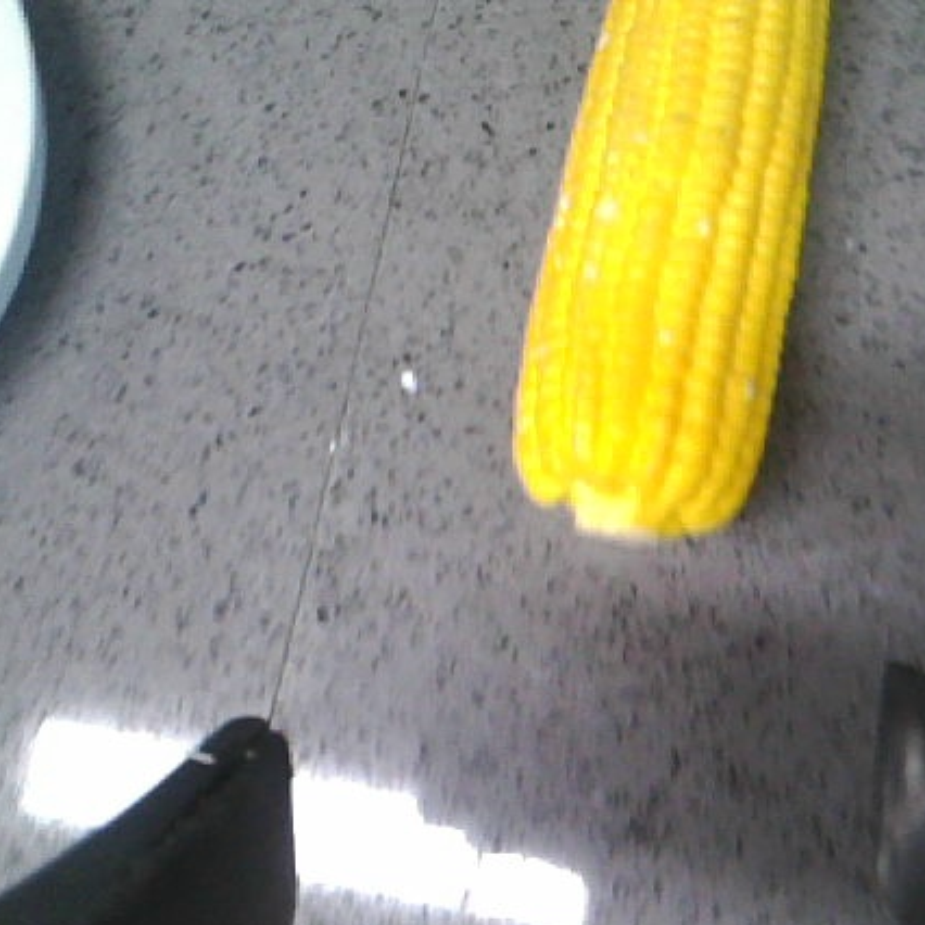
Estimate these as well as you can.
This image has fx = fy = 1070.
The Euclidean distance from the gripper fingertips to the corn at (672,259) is 113 millimetres.
